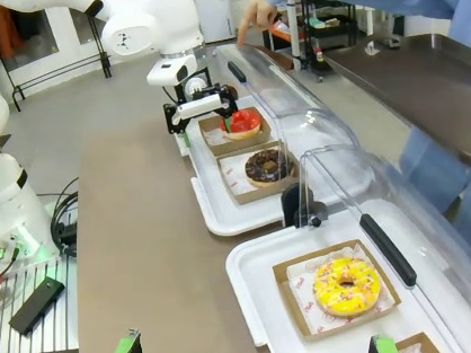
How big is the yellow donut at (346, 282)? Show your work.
Real size ≈ 9.3 cm
Opposite edges: (313, 287), (380, 287)
Size in pixels = 380 - 313 = 67 px
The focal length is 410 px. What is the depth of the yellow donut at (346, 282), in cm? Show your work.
Distance = focal length · real size / size in pixels = 410 · 9.3 / 67 = 56.9 cm
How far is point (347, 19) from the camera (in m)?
2.864
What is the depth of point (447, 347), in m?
0.473
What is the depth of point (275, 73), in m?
0.711
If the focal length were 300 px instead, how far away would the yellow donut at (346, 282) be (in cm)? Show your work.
Distance = focal length · real size / size in pixels = 300 · 9.3 / 67 = 41.6 cm
